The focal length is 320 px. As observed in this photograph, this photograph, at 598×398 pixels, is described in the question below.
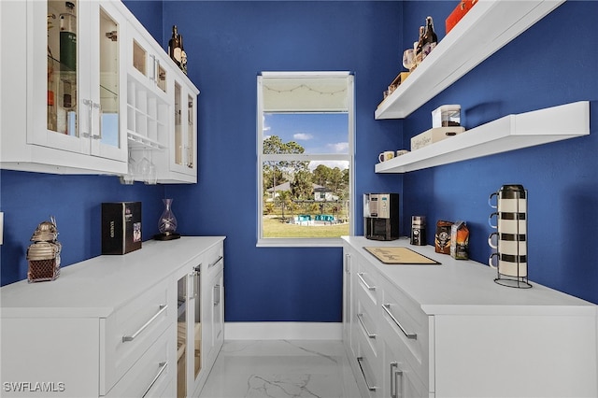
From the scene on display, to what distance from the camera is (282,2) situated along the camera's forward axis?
9.39 ft

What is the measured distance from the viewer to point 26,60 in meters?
1.00

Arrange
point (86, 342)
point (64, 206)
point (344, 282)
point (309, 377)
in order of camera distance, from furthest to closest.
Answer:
point (344, 282), point (309, 377), point (64, 206), point (86, 342)

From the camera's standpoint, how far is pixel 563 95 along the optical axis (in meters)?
1.16

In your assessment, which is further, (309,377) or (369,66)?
(369,66)

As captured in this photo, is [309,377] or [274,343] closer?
[309,377]

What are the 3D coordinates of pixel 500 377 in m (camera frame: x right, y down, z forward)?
(0.64, 0.57, 1.00)

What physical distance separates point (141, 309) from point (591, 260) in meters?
1.62

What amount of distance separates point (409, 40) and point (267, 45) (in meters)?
1.24

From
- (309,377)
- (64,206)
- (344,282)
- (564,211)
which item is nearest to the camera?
(564,211)

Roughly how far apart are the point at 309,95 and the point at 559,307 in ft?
8.23

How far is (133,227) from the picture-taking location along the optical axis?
195 cm

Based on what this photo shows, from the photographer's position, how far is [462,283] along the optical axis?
127 centimetres

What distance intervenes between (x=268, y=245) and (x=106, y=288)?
5.76 feet

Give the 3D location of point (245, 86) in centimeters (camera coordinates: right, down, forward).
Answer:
(-49, -103, 288)

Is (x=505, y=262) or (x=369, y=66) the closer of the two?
(x=505, y=262)

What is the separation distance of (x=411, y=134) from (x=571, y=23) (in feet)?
5.04

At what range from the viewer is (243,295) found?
2881mm

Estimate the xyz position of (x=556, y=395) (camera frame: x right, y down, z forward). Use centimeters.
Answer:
(81, 62, 99)

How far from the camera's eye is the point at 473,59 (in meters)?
1.67

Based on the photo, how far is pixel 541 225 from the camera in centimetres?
127

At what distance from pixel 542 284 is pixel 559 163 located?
48 centimetres

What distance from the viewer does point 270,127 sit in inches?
118
